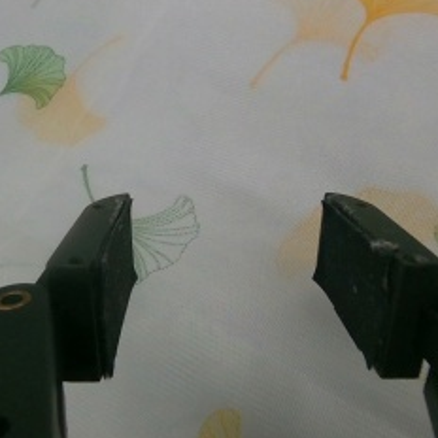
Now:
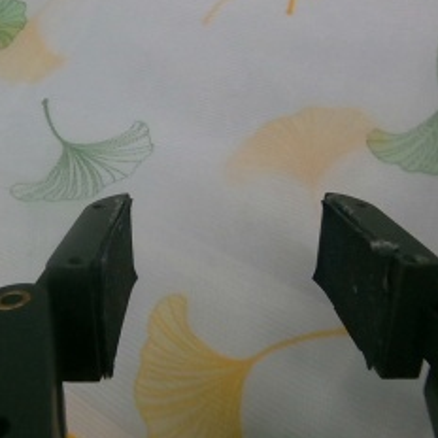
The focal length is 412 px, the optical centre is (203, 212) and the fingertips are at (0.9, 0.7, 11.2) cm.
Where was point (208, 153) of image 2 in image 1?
[259, 238]
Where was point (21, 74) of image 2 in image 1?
[60, 136]
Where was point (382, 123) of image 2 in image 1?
out of view
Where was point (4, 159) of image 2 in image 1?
[43, 232]
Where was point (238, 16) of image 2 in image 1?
[289, 79]
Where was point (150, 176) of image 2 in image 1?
[195, 258]
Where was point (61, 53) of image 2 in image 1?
[101, 115]
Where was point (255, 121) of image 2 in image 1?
[309, 201]
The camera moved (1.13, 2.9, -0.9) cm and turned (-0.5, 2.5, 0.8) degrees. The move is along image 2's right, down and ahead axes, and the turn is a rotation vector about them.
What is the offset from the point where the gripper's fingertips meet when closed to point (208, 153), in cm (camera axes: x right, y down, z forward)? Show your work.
Match in image 1: (259, 238)
Lens distortion: small
Corrected for the turn = (259, 238) rotated by (0.5, -2.5, -0.8) degrees = (241, 234)
Parallax in y = 234 - 153 = 81 px
Pixels from centre = 234 - 212 = 22 px
Depth = (focal length · move down - pixels from centre · move ahead) / parallax = (412 · 2.9 - 22 · (-0.9)) / 81 = (1194.8 - (-19.8)) / 81 = 1214.6 / 81 = 15.0 cm
Right of the camera = (x - centre x) · depth / focal length = (208 - 203) · 15.0 / 412 = 0.2 cm
Down from the camera = (y - centre y) · depth / focal length = (153 - 212) · 15.0 / 412 = -2.1 cm
Offset = (right, down, depth) - fingertips = (0.2, -2.1, 15.0) - (0.9, 0.7, 11.2) = (-0.7, -2.8, 3.8) cm
Between the fingers? no
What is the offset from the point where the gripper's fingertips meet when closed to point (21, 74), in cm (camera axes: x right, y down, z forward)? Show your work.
Match in image 1: (60, 136)
Lens distortion: small
Corrected for the turn = (60, 136) rotated by (0.5, -2.5, -0.8) degrees = (38, 133)
Parallax in y = 133 - 74 = 59 px
Pixels from centre = 133 - 212 = -79 px
Depth = (focal length · move down - pixels from centre · move ahead) / parallax = (412 · 2.9 - (-79) · (-0.9)) / 59 = (1194.8 - 71.1) / 59 = 1123.7 / 59 = 19.0 cm
Right of the camera = (x - centre x) · depth / focal length = (21 - 203) · 19.0 / 412 = -8.4 cm
Down from the camera = (y - centre y) · depth / focal length = (74 - 212) · 19.0 / 412 = -6.4 cm
Offset = (right, down, depth) - fingertips = (-8.4, -6.4, 19.0) - (0.9, 0.7, 11.2) = (-9.3, -7.1, 7.8) cm
Between the fingers? no
